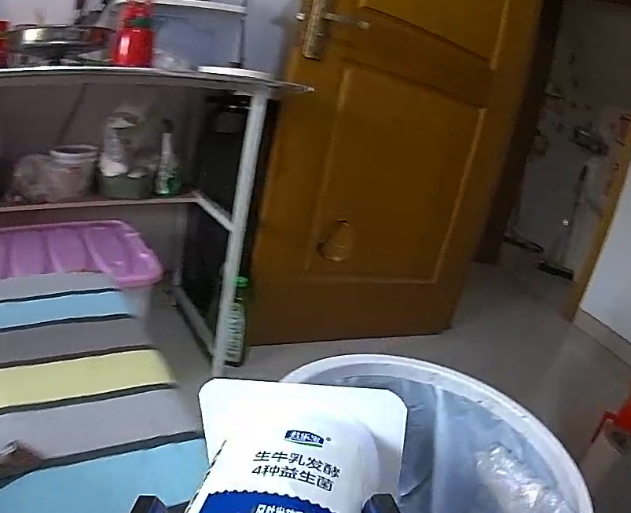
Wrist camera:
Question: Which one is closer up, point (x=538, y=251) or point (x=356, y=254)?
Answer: Point (x=356, y=254).

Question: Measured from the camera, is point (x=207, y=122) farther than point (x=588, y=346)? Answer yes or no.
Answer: No.

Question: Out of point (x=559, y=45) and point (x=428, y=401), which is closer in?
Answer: Point (x=428, y=401).

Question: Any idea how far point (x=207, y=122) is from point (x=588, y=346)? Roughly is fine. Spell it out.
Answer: Two hundred two centimetres.

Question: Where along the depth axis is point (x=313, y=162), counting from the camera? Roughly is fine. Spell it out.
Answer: One hundred twenty-three centimetres.

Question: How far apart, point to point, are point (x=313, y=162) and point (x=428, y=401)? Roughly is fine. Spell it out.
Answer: Ninety-two centimetres.

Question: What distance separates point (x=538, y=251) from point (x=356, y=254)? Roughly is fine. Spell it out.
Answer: Two hundred thirty-six centimetres.

